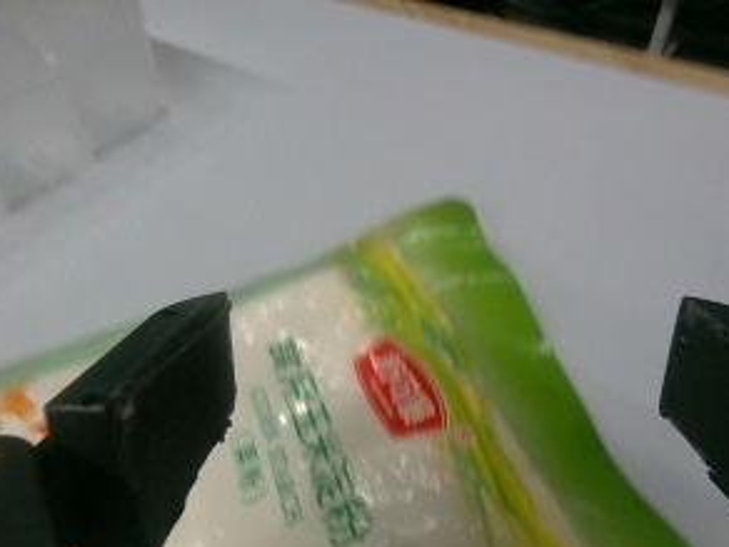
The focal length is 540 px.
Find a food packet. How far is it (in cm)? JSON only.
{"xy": [390, 460], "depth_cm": 14.7}
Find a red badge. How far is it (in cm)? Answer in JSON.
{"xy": [403, 385], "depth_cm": 16.3}
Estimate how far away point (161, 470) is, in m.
0.070
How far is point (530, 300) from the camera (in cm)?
21.2
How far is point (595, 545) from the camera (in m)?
0.152
